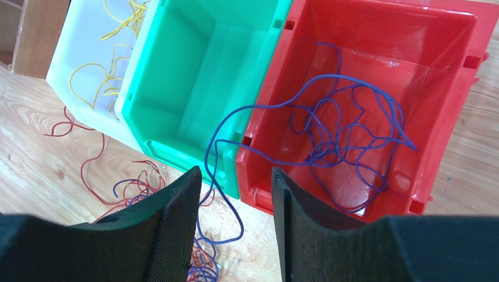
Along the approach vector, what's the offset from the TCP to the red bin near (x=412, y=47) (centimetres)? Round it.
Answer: Around 10 cm
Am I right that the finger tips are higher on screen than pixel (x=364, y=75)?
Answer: No
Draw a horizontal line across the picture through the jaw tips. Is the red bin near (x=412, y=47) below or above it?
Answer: Above
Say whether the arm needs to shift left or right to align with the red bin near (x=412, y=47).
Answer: Right
